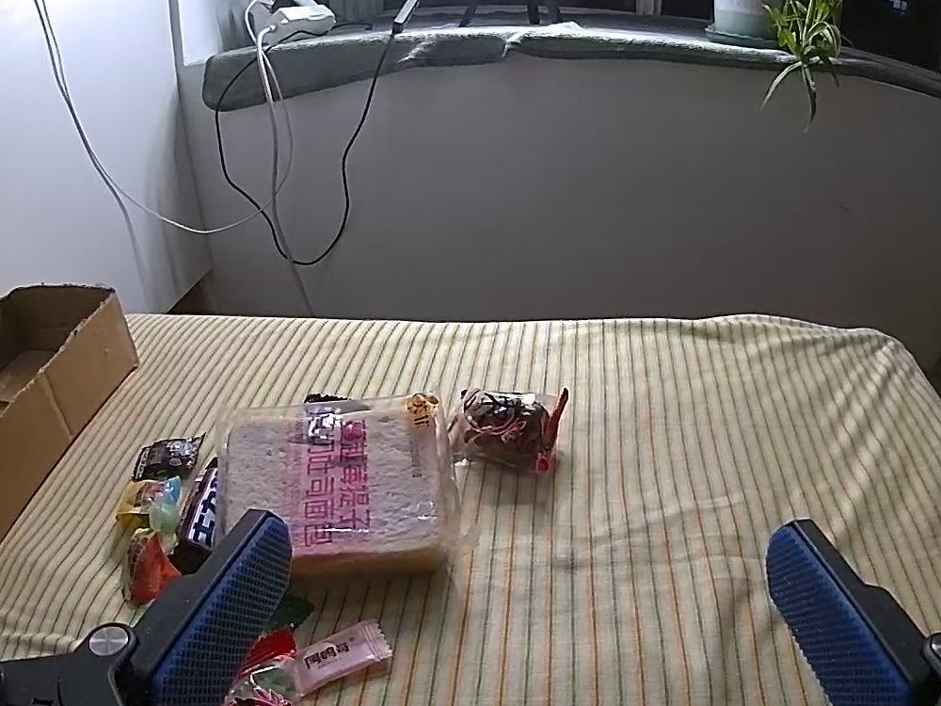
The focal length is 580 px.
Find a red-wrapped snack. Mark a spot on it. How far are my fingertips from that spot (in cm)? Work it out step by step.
Where the fingertips would meet: at (529, 516), depth ≈ 12.9 cm
Red-wrapped snack: at (497, 425), depth ≈ 29.6 cm
Forward = object depth - fingertip depth = 29.6 - 12.9 = 16.7 cm
Right of the fingertips ≈ -1.5 cm
Down from the fingertips ≈ -0.1 cm
Straight-line distance = √(forward² + right² + down²) = √(16.7² + (-1.5)² + (-0.1)²) = 16.8 cm
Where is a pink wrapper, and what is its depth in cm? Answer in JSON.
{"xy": [360, 647], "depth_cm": 21.3}
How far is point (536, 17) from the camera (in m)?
0.707
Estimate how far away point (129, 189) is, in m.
0.581
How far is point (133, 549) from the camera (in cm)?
22.6
